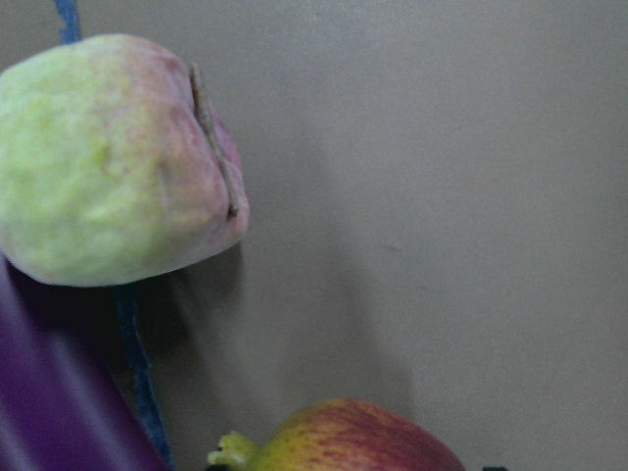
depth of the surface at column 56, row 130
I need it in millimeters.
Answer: It's 107 millimeters away.
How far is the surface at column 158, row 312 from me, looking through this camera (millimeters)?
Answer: 178 millimeters.
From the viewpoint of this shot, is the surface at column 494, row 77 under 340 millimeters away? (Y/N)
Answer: Y
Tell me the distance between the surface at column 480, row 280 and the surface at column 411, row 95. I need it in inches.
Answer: It comes to 3.2 inches.
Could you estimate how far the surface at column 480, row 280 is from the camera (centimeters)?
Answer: That's 18.7 centimeters.
